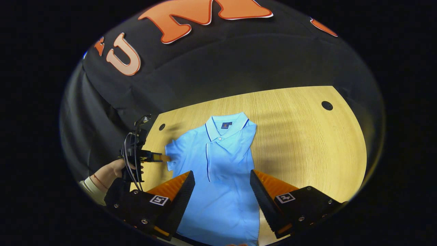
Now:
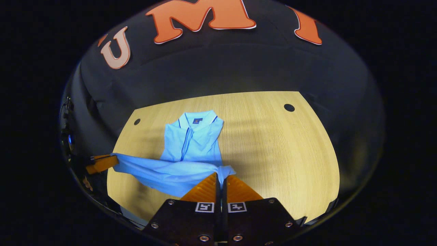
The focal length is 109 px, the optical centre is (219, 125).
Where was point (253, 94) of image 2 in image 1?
[286, 91]
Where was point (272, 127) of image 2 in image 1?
[311, 131]
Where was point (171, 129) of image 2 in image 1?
[198, 136]
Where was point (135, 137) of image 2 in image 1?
[161, 143]
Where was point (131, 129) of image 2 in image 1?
[156, 134]
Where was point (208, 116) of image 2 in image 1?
[238, 119]
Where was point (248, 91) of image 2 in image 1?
[280, 87]
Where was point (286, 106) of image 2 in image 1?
[323, 103]
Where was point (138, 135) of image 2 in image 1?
[164, 141]
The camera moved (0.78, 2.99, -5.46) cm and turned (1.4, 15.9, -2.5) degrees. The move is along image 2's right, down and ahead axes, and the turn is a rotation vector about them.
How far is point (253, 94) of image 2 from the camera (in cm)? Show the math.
Same point in image 1: (286, 91)
Lens distortion: too large to triangulate
Estimated depth ≈ 52.3 cm
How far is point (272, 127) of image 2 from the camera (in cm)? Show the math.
Same point in image 1: (311, 131)
Lens distortion: too large to triangulate
Estimated depth ≈ 37.9 cm
